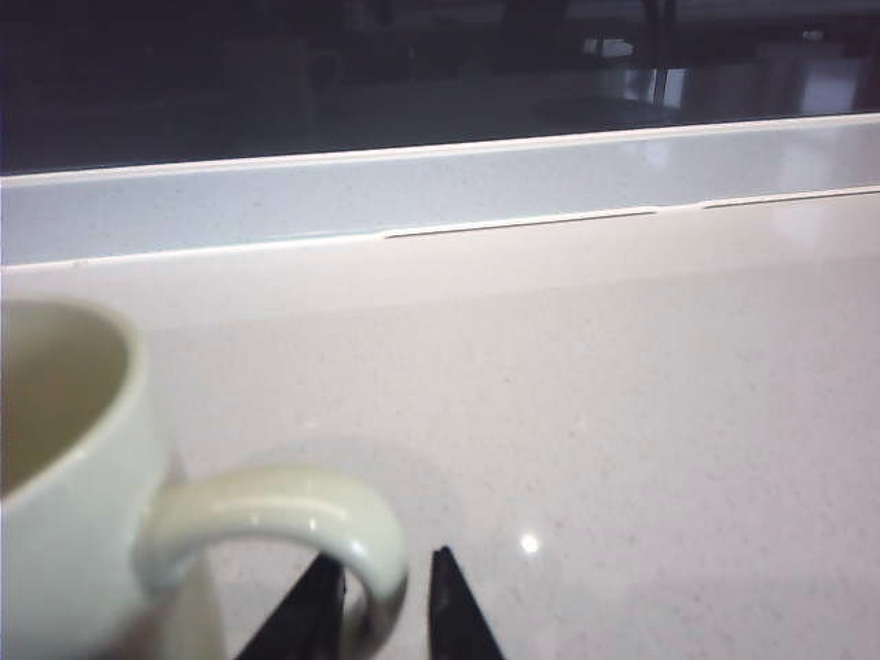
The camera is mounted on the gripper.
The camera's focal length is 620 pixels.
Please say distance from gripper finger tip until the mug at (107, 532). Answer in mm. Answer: 39 millimeters
